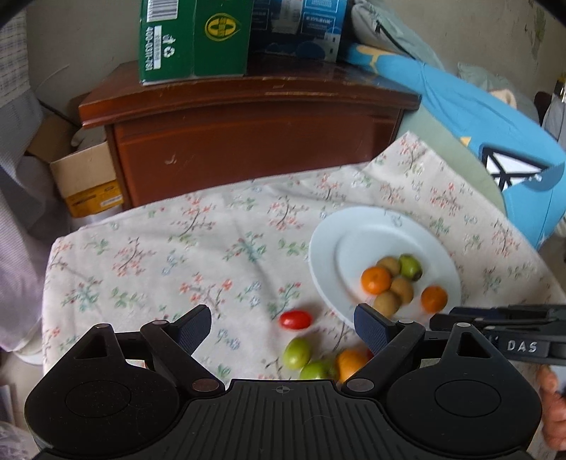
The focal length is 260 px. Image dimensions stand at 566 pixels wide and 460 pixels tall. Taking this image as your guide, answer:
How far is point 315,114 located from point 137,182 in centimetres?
25.3

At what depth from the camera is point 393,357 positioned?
0.240 ft

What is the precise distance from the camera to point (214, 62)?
21.9cm

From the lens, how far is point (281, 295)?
0.27 meters

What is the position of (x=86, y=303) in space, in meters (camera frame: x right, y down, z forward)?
(-0.216, 0.065, 0.225)

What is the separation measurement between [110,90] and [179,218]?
190 mm

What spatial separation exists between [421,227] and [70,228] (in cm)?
61.6

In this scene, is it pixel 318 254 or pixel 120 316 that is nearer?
pixel 120 316

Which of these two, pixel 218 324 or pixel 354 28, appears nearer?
pixel 218 324

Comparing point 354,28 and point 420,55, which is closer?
point 420,55

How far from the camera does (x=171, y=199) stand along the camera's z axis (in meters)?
0.33

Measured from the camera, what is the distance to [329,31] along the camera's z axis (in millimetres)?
400

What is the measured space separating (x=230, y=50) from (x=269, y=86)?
65 millimetres

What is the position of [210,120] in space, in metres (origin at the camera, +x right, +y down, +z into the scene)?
(-0.086, -0.146, 0.277)

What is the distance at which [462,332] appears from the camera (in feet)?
0.26

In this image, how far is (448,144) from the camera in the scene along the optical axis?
0.35 meters

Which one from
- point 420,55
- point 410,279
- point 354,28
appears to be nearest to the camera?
point 410,279

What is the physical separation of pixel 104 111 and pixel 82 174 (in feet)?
0.70

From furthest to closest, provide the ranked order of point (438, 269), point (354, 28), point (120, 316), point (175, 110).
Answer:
1. point (354, 28)
2. point (438, 269)
3. point (175, 110)
4. point (120, 316)

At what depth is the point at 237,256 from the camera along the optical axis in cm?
29.6

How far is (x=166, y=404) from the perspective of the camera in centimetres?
4.9

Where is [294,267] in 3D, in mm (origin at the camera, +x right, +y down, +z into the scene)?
(12, 26, 298)

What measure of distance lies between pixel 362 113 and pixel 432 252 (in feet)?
0.76
